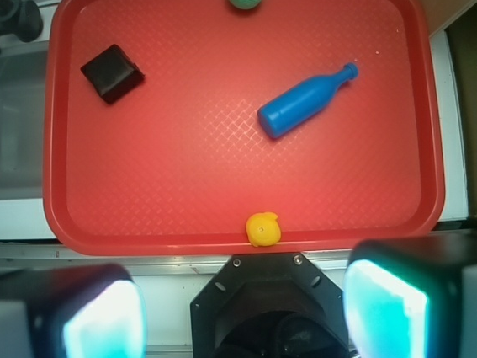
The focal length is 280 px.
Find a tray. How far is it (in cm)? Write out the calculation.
Location: (63, 128)
Edge pixels: (45, 116), (438, 116)
Apparent span = 438 − 45 = 393 px
Real span ≈ 41.2 cm
Depth = focal length × real span / apparent span = 280 × 41.2 / 393 = 29.4 cm
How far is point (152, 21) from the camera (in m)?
0.29
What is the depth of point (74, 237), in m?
0.27
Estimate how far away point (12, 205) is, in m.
0.28
